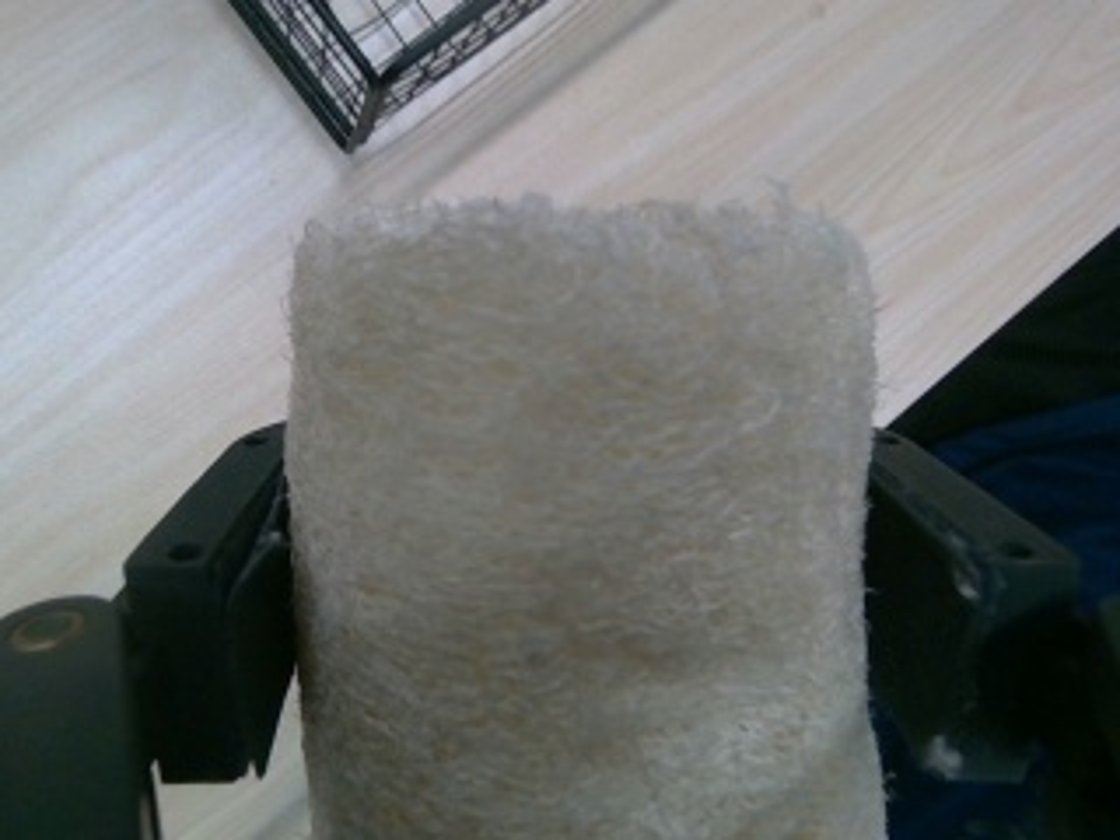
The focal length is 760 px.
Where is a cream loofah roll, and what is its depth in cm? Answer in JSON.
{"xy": [579, 400], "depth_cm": 6.2}
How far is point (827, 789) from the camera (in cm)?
6.8
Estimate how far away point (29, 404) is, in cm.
23.0
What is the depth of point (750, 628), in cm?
6.5
